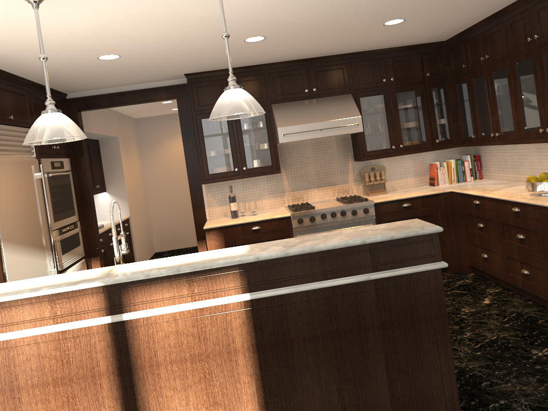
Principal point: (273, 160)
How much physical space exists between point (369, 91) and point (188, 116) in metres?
2.13

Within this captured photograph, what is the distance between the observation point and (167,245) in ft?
29.8

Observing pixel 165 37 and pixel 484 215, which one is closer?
pixel 165 37

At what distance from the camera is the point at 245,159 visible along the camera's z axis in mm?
5350

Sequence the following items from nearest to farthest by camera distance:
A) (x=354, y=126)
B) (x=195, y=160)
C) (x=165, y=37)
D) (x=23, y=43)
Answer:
1. (x=23, y=43)
2. (x=165, y=37)
3. (x=354, y=126)
4. (x=195, y=160)

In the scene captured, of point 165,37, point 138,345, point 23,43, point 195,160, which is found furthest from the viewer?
point 195,160

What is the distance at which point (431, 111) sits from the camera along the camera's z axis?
551 cm

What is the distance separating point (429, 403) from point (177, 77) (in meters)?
4.20

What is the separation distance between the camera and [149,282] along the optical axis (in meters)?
2.31

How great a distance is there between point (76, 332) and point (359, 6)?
288 cm

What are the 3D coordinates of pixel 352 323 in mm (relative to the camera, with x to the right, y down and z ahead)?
(399, 827, 2403)

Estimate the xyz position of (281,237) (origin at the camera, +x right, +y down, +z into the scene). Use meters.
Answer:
(0.08, 0.83, 5.08)

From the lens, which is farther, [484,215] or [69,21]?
[484,215]

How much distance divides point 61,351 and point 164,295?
1.83 ft

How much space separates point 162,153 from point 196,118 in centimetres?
397

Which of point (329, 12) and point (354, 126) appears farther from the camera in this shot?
point (354, 126)

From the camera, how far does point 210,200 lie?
5620 millimetres

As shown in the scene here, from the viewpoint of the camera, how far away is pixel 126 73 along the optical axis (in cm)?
479

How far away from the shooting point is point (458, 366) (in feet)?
10.3

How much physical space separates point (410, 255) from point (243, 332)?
0.93 m

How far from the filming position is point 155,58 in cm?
433

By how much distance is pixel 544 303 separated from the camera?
3.93 m

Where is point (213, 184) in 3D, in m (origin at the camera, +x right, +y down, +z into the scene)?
(-0.72, 0.29, 5.62)
